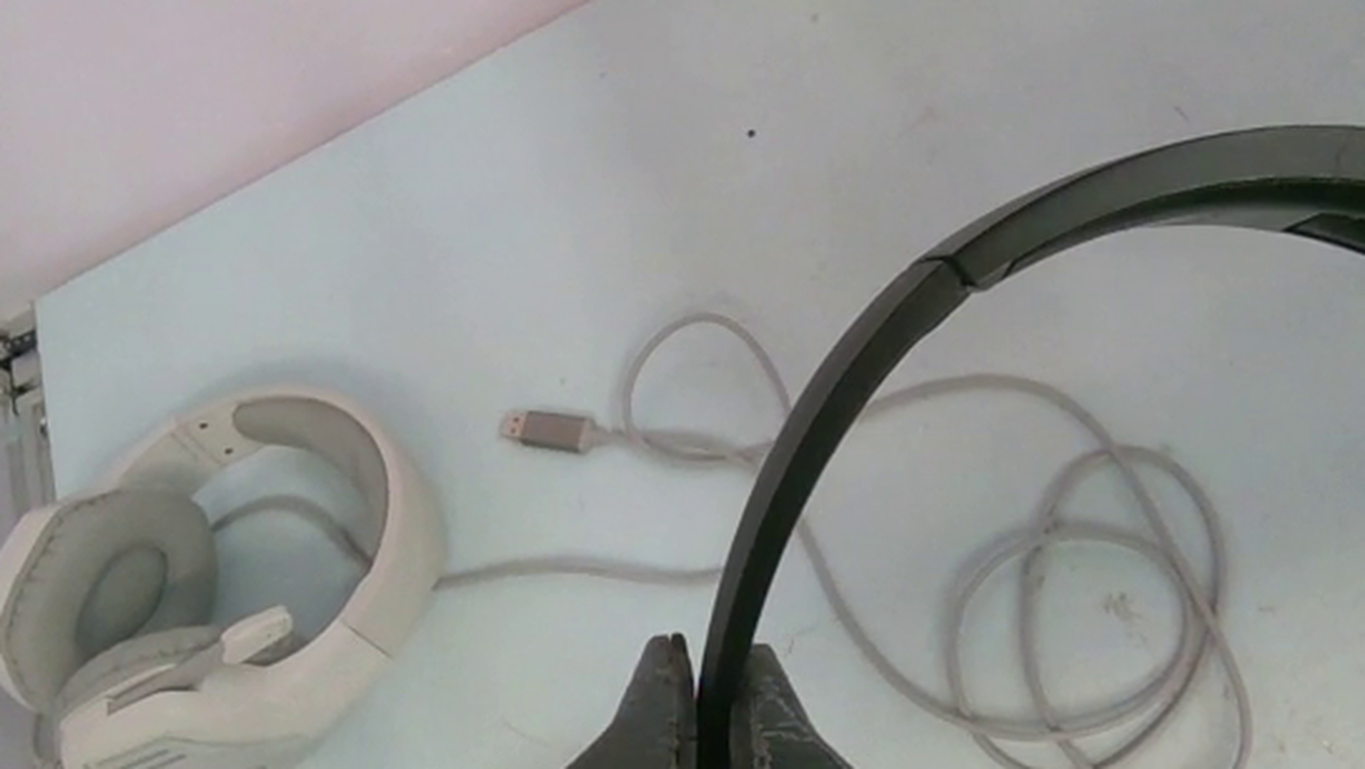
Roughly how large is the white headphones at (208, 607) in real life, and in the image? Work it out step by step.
Real span ≈ 18.8 cm
Opposite edges: (44, 712), (418, 474)
Span in the image = sqrt((418 - 44)^2 + (712 - 474)^2) = 443 px
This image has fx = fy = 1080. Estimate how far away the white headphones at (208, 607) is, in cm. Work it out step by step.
Depth = focal length * real span / span in the image = 1080 * 18.8 / 443 = 45.8 cm
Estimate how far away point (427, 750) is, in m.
0.50
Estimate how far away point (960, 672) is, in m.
0.45
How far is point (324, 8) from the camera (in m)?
0.57
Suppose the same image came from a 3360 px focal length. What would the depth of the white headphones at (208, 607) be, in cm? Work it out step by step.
Depth = focal length * real span / span in the image = 3360 * 18.8 / 443 = 142.6 cm
